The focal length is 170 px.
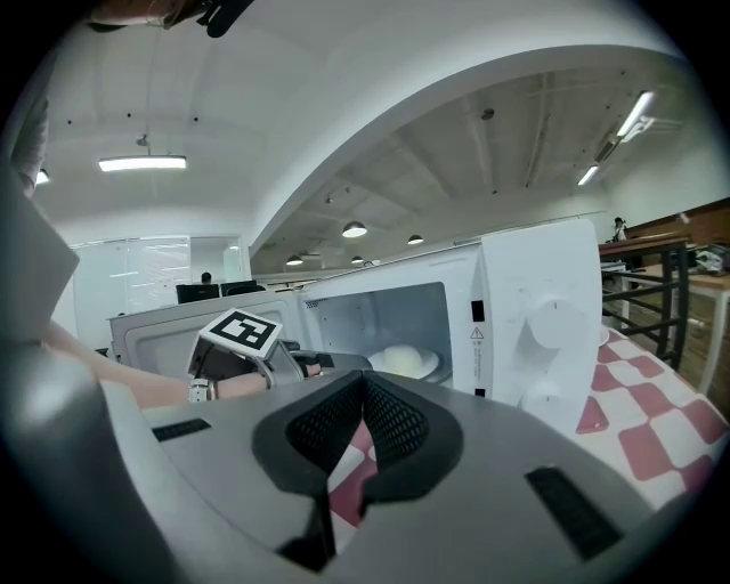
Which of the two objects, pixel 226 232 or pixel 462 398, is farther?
pixel 226 232

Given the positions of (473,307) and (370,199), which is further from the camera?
(370,199)

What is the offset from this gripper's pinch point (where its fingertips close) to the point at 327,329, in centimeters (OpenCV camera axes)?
(-8.6, 4.2, 29.6)

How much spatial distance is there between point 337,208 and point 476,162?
319.9 centimetres

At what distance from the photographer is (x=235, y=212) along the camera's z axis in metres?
2.645

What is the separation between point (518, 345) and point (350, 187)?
3.700 m

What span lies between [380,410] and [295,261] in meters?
5.398

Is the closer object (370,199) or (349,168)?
(349,168)

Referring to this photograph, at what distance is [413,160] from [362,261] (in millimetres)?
3847

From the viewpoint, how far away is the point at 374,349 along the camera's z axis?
1.546ft

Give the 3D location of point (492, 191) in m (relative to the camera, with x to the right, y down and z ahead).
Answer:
(3.349, -2.639, 3.621)

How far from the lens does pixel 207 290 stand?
3.697 feet

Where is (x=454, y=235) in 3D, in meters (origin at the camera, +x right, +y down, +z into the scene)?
(2.538, -1.570, 4.540)

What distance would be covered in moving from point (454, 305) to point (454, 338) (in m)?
0.038

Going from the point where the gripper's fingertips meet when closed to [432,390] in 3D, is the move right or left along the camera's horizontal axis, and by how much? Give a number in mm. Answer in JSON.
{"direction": "right", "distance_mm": 41}

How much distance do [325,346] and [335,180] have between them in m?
3.300

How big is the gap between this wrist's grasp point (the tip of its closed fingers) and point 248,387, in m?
0.094

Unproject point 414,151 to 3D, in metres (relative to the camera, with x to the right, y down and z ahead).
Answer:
(0.845, -2.447, 2.495)

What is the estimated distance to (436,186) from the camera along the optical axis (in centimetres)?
361.1

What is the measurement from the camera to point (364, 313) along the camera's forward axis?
514 mm

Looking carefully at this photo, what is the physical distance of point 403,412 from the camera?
6.9 cm

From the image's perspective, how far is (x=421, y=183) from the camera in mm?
3465

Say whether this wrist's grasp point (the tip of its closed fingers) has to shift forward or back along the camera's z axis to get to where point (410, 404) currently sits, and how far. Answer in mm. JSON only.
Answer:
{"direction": "back", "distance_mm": 39}

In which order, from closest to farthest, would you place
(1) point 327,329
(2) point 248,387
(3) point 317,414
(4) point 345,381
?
(3) point 317,414
(4) point 345,381
(2) point 248,387
(1) point 327,329

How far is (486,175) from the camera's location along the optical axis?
3.018m

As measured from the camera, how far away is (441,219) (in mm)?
4675

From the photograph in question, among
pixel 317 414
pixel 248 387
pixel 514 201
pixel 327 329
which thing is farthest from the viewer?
pixel 514 201
